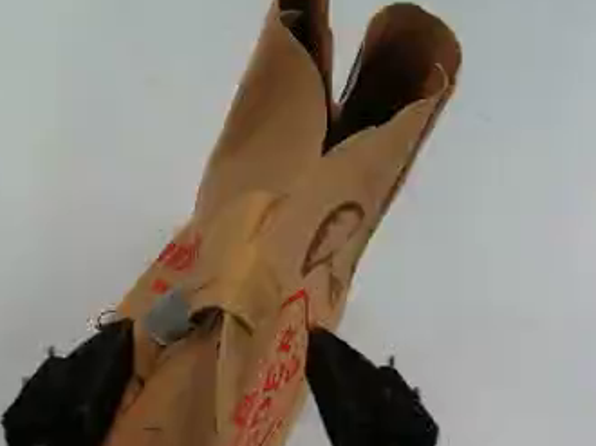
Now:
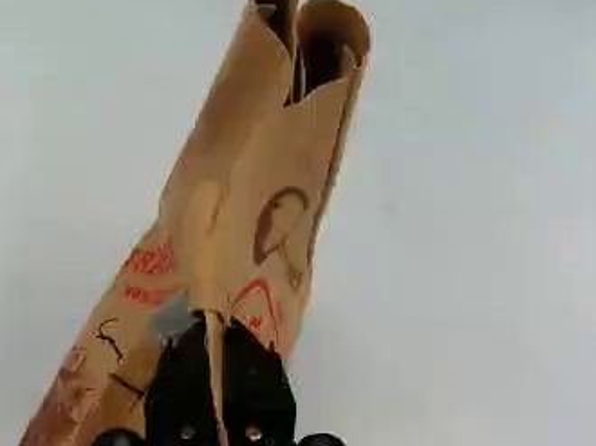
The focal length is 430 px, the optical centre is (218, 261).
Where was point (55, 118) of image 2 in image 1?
[38, 91]
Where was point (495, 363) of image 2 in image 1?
[521, 359]
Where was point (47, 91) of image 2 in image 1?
[30, 62]
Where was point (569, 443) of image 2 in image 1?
out of view
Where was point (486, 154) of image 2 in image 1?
[510, 131]
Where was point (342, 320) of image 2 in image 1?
[353, 312]
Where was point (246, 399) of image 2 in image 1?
on the gripper
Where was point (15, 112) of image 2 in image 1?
out of view
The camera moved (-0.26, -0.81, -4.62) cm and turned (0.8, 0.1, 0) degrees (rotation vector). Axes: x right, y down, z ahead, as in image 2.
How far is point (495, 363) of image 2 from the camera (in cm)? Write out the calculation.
Match in image 1: (521, 359)
Lens distortion: small
Corrected for the turn = (521, 359) rotated by (-0.8, -0.1, 0) degrees = (521, 365)
Shift in x = 521 - 495 = 26 px
Pixels from centre = 521 - 218 = 303 px
Depth = (focal length × move right - pixels from centre × move ahead) / shift = (430 × (-0.26) - 303 × (-4.62)) / 26 = (-111.8 - (-1399.86)) / 26 = 1288.06 / 26 = 49.5 cm
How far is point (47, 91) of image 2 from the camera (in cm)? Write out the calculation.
Match in image 1: (30, 62)
Lens distortion: small
Corrected for the turn = (30, 62) rotated by (-0.8, -0.1, 0) degrees = (30, 69)
Shift in y = 69 - 91 = -22 px
Pixels from centre = 69 - 261 = -192 px
Depth = (focal length × move down - pixels from centre × move ahead) / shift = (430 × (-0.81) - (-192) × (-4.62)) / (-22) = (-348.3 - 887.04) / (-22) = -1235.34 / (-22) = 56.2 cm
